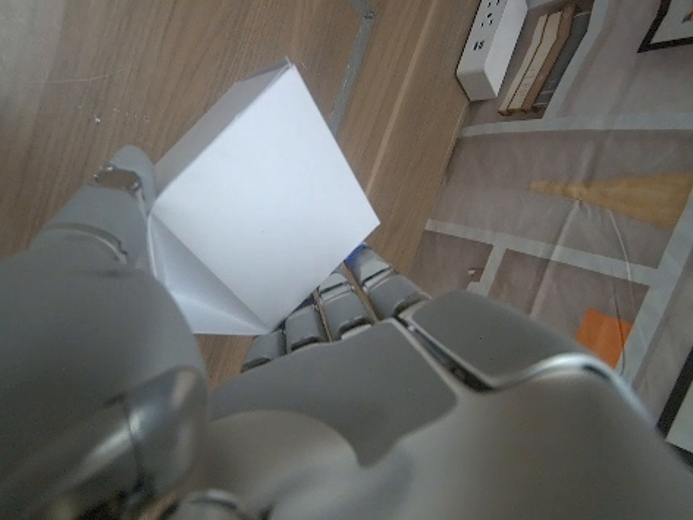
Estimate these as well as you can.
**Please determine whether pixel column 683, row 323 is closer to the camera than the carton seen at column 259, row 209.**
No

